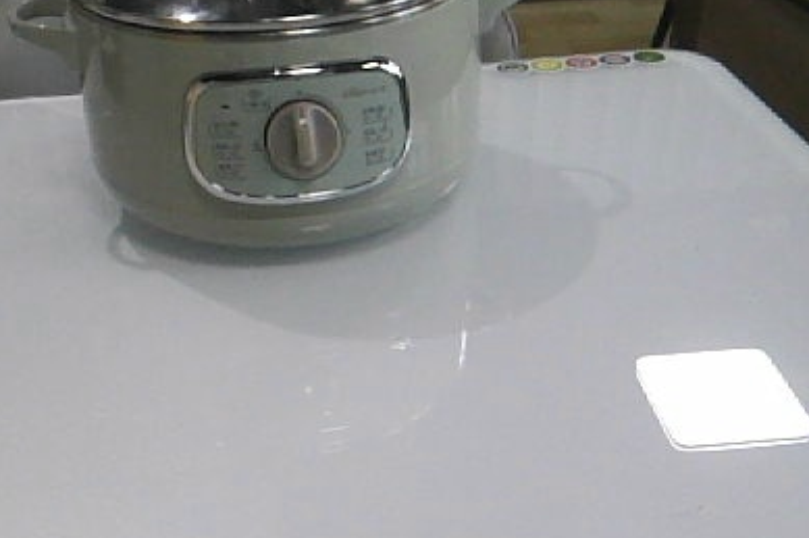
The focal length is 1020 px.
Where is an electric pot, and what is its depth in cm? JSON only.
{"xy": [273, 52], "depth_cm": 52.0}
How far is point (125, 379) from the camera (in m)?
0.518
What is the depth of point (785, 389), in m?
0.492
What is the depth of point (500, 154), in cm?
71.8
